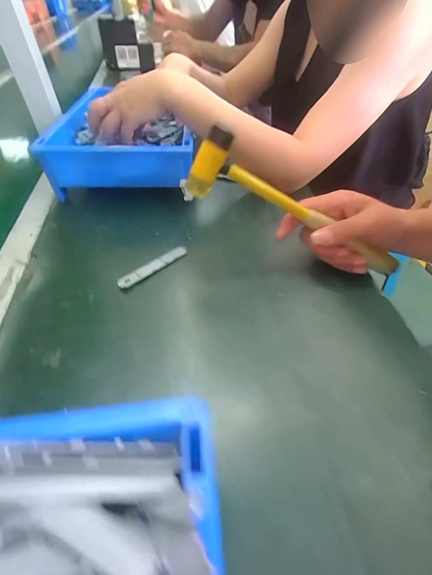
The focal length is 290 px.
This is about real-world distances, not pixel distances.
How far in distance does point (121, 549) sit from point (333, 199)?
0.323m

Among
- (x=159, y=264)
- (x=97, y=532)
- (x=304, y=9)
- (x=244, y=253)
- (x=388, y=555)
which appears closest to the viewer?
(x=97, y=532)

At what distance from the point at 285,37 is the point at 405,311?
48.67 inches

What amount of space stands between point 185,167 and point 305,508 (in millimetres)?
396

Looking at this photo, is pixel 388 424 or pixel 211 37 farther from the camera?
pixel 211 37

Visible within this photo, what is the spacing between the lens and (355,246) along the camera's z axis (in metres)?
0.319

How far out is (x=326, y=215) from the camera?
0.313m

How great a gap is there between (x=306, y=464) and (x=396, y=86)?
20.10 inches

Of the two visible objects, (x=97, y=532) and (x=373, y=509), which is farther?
(x=373, y=509)

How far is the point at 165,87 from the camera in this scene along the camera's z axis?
1.286ft

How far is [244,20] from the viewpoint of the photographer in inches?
44.09

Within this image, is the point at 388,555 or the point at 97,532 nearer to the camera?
the point at 97,532

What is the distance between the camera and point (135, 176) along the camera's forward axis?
40.7 cm

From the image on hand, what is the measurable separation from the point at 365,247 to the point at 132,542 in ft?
1.046

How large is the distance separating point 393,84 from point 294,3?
342mm

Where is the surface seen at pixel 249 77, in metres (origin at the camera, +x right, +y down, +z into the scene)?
(0.082, -0.515, 0.711)

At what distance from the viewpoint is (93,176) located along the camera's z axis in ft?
1.330

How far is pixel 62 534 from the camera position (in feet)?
0.371

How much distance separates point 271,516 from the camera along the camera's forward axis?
0.206 meters

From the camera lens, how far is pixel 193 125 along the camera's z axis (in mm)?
473

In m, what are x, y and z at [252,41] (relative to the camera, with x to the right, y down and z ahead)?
(0.128, -0.873, 1.030)

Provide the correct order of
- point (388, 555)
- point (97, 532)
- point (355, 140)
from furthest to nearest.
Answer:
1. point (355, 140)
2. point (388, 555)
3. point (97, 532)

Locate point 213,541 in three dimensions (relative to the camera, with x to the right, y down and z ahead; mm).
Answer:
(-1, 103, 117)
